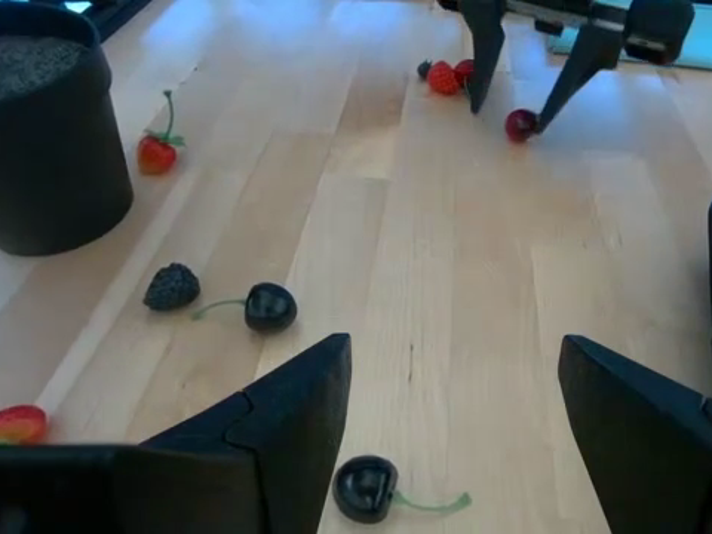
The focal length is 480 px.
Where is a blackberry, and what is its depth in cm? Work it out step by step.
Pixel: (171, 294)
Edge pixels: (152, 309), (190, 271)
Size in the image = √((190 - 152)² + (309 - 271)²) = 54 px
True size ≈ 2.6 cm
Depth = focal length × true size / size in the image = 480 × 2.6 / 54 = 23.1 cm
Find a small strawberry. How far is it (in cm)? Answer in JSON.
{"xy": [14, 424], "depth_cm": 19.1}
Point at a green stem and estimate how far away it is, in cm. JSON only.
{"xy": [200, 312], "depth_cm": 24.9}
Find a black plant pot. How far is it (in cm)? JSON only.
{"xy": [33, 180], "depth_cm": 23.1}
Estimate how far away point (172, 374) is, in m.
0.23
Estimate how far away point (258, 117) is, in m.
0.37
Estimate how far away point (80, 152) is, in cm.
24.2
